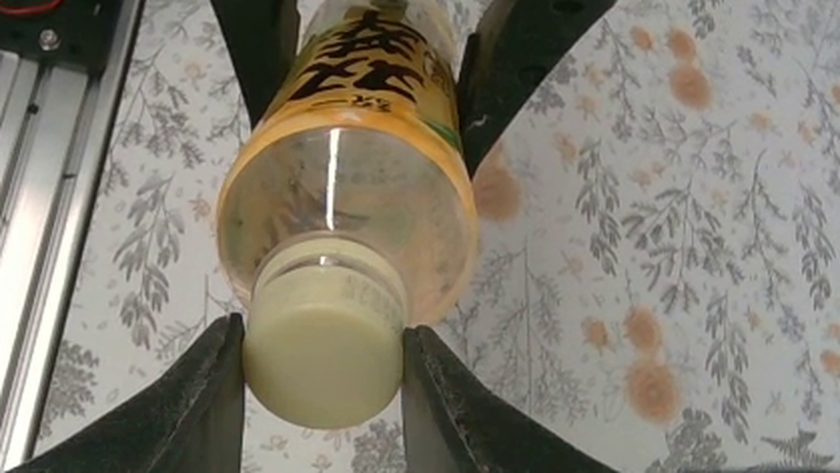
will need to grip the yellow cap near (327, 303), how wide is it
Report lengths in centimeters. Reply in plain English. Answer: The real width of the yellow cap near (327, 303) is roughly 2.8 cm.
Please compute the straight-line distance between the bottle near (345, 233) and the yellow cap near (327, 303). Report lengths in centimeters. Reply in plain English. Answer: From the bottle near (345, 233) to the yellow cap near (327, 303) it is 3.1 cm.
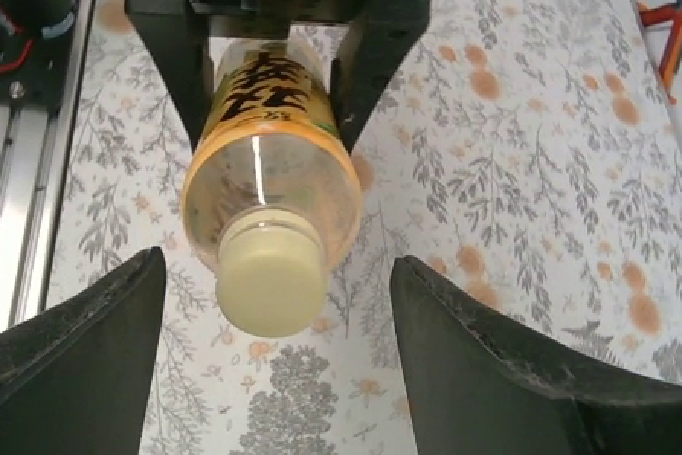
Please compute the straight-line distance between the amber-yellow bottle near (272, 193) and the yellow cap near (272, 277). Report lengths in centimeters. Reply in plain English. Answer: From the amber-yellow bottle near (272, 193) to the yellow cap near (272, 277) it is 3.7 cm.
